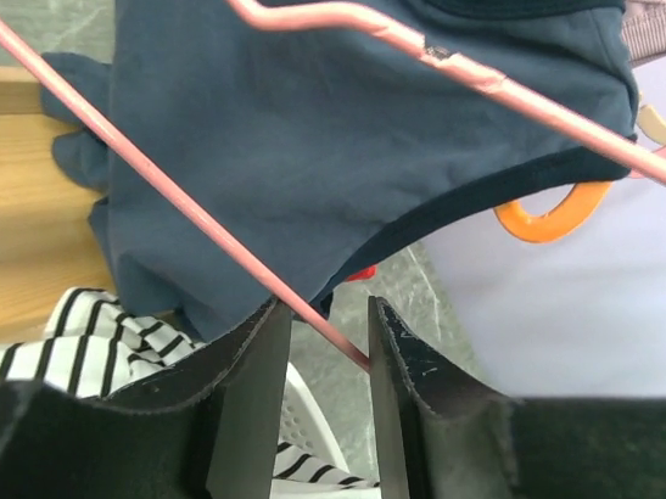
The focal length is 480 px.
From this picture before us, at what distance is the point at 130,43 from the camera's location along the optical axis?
334mm

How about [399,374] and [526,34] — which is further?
[526,34]

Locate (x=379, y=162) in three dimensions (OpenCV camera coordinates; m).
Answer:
(0.024, -0.045, 0.245)

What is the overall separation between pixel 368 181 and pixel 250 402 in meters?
0.175

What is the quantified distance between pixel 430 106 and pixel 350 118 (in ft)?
0.168

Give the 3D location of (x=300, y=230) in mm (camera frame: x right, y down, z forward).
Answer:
(-19, -11, 283)

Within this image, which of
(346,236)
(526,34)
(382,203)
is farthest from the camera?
(346,236)

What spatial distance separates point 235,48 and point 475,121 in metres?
0.172

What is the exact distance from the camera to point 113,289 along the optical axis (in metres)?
0.431

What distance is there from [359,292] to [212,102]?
0.361m

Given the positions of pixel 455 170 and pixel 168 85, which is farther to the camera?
pixel 168 85

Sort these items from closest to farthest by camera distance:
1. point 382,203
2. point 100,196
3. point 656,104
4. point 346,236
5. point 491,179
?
point 491,179
point 382,203
point 346,236
point 656,104
point 100,196

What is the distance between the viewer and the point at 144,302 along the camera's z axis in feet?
1.121

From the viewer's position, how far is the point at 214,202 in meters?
0.326

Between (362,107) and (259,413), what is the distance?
7.30 inches

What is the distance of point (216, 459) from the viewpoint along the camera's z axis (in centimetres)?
6.5

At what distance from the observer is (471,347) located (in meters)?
0.733

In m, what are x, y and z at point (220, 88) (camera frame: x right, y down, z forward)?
(-0.075, -0.108, 0.320)

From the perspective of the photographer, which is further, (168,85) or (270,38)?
(168,85)

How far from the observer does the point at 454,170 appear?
8.49 inches

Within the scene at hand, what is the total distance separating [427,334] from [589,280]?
229 mm

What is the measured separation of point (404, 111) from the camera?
8.98 inches

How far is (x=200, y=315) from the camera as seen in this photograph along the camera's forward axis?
0.337 metres
